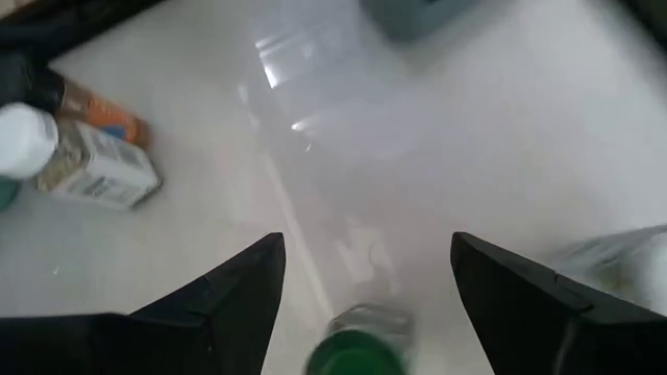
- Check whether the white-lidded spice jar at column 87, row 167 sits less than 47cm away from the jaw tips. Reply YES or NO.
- YES
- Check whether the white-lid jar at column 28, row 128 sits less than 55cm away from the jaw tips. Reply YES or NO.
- YES
